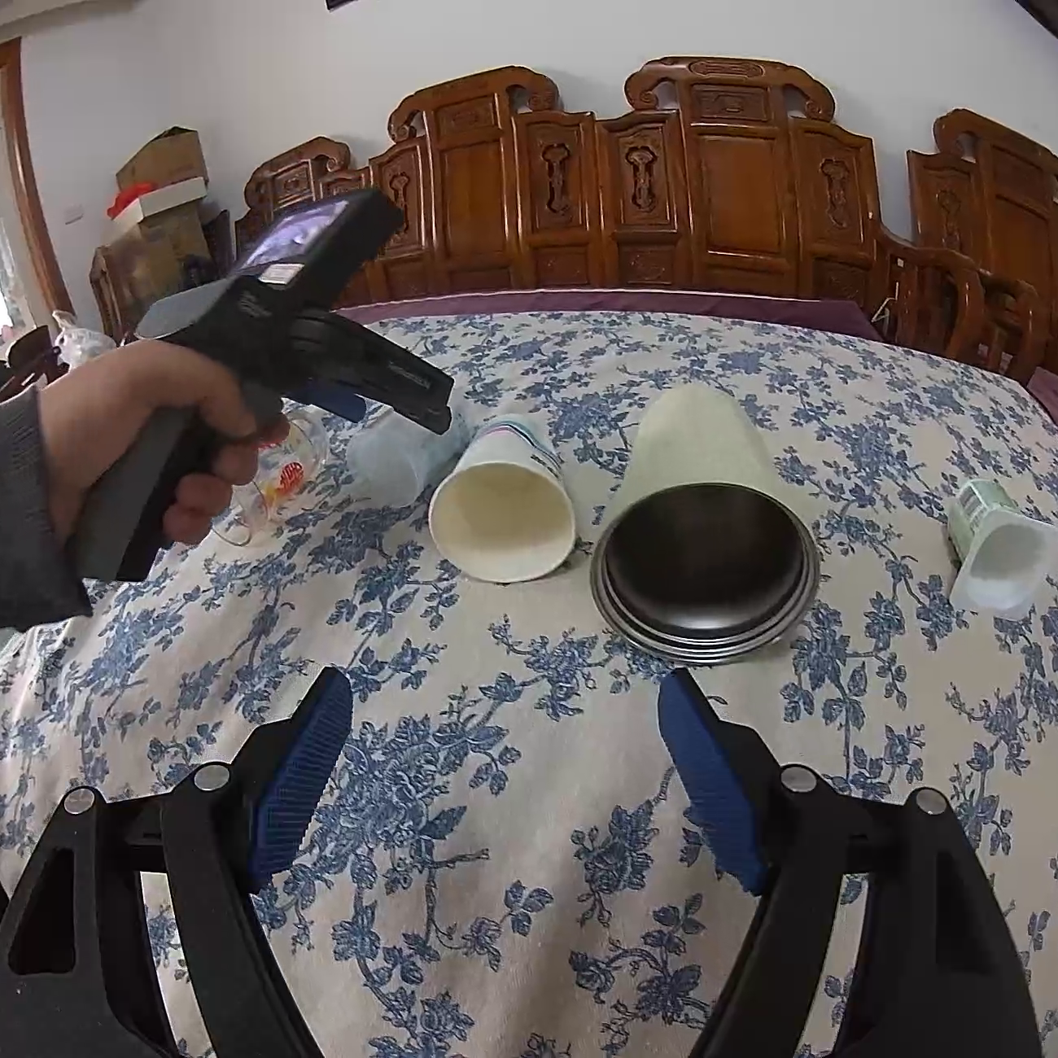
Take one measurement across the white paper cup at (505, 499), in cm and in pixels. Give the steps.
Real size ≈ 6.8 cm
Endpoints: (429, 521), (563, 484)
Apparent size = √((563 − 429)² + (521 − 484)²) = 139 px
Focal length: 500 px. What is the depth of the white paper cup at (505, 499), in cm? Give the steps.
Distance = focal length × real size / apparent size = 500 × 6.8 / 139 = 24.5 cm
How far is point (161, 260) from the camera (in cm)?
132.4
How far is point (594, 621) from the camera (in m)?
0.235
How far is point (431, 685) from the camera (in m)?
0.222
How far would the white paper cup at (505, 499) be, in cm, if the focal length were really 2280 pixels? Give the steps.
Distance = focal length × real size / apparent size = 2280 × 6.8 / 139 = 111.5 cm
